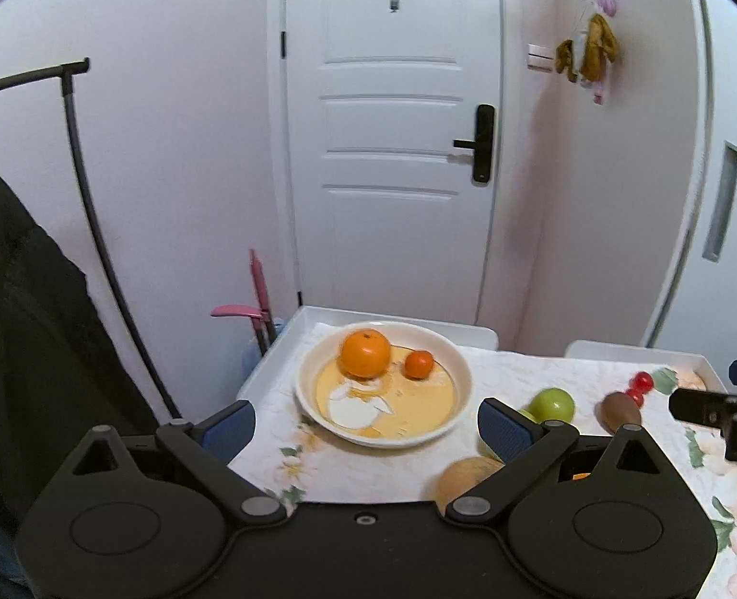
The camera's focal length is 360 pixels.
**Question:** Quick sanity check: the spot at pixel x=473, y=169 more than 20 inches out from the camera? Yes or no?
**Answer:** Yes.

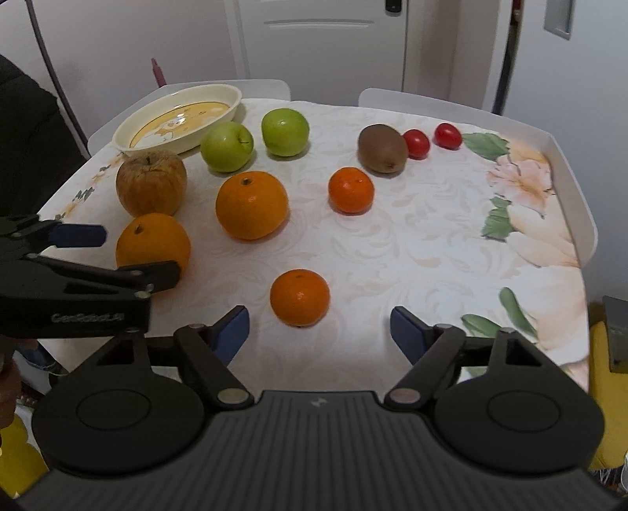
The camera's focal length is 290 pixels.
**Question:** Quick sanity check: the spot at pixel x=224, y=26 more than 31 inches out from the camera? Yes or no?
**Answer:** Yes.

